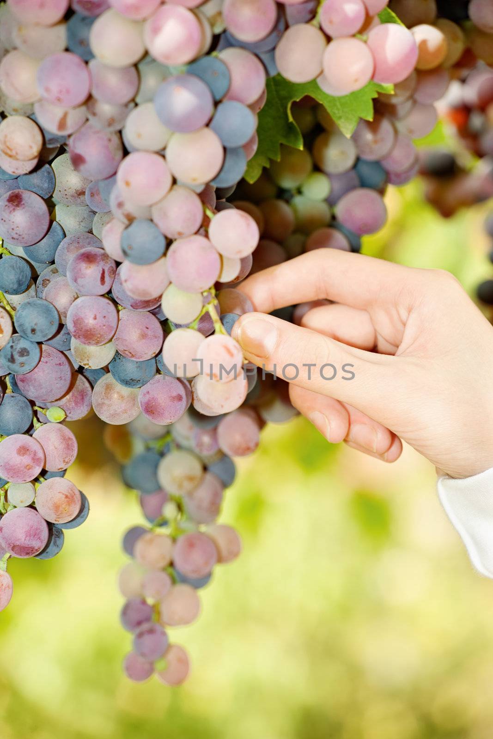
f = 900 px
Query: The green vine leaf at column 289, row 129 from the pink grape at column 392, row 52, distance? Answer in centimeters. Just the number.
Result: 5.3
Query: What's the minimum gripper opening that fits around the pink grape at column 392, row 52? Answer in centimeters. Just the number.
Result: 1.7
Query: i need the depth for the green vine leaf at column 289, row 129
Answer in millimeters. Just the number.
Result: 301
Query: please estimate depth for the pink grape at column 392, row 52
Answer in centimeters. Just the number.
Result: 25.6
